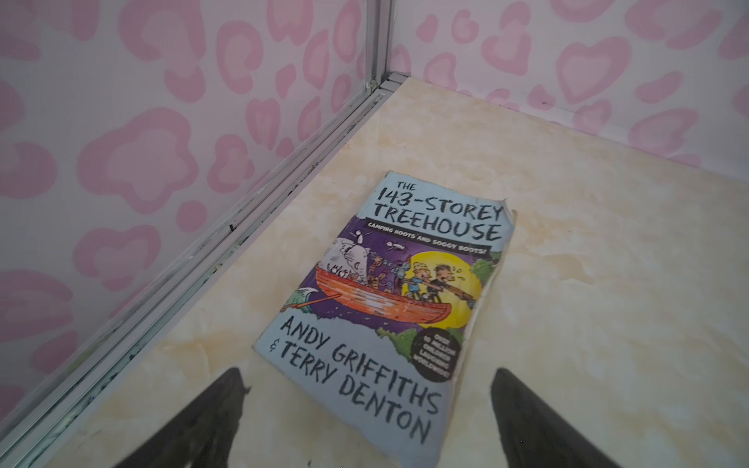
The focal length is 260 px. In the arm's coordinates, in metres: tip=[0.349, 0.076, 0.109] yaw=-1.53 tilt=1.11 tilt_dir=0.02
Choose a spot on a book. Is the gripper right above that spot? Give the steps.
Book: at (368, 335)
Going straight down, the gripper lands at: (357, 407)
Gap right in the image ≈ 0.007 m
Gap up in the image ≈ 0.039 m
Image right, in the arm's axes = (cos(yaw), sin(yaw)) = (cos(-1.53), sin(-1.53)) = (0.041, -0.999)
Image up, in the arm's axes = (-sin(yaw), cos(yaw)) = (0.999, 0.041)
Move = gap right · image right + gap up · image up = 0.007 · (0.041, -0.999) + 0.039 · (0.999, 0.041) = (0.039, -0.005) m
New position = tip + move = (0.349, 0.076) + (0.039, -0.005) = (0.388, 0.071) m
Length of the move = √(0.039² + (-0.005)²) = 0.039 m
Lined up (within 0.02 m)? 0.039 ≥ 0.02, so no
